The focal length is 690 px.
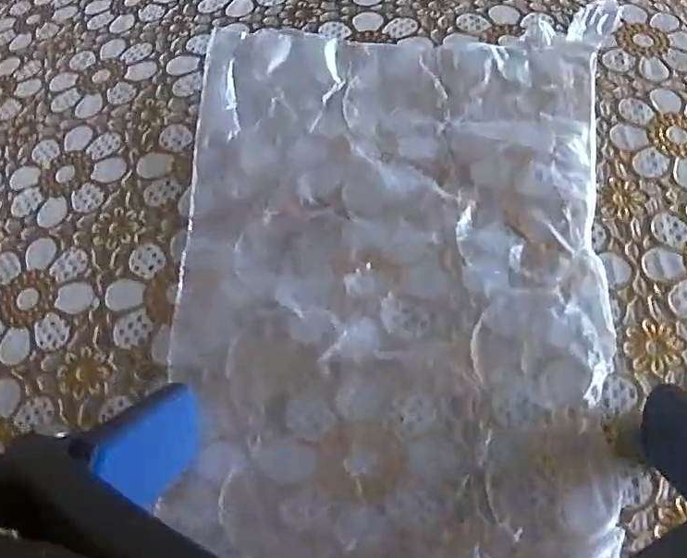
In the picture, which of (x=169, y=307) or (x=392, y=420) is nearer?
(x=392, y=420)

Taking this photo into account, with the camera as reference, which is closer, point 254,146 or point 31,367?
point 31,367

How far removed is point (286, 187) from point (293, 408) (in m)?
0.06

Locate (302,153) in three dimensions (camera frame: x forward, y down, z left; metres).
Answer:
(0.193, -0.035, 0.012)

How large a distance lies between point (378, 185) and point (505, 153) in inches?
1.45

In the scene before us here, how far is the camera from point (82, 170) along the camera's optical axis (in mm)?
206

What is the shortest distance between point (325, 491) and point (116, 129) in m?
0.14

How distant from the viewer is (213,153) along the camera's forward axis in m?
0.20

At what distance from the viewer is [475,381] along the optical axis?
0.15 metres

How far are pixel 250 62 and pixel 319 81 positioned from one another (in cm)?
2.6

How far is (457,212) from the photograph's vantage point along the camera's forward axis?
0.593 feet

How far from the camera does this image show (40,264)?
18.8 centimetres

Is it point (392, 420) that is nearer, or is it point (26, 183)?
point (392, 420)

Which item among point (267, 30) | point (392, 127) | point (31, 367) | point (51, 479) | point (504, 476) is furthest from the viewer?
point (267, 30)

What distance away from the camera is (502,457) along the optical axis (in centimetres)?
14.5

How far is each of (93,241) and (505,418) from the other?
4.84 inches

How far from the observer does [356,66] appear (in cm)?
20.9

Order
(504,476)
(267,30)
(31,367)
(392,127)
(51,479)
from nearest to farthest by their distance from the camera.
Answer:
1. (51,479)
2. (504,476)
3. (31,367)
4. (392,127)
5. (267,30)

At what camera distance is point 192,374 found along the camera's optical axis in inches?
6.44

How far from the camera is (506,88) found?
19.8cm

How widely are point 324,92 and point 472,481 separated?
12.3 cm

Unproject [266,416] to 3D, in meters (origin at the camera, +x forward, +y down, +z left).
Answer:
(0.156, 0.031, 0.018)

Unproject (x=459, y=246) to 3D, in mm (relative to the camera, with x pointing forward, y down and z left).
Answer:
(175, -8, -29)
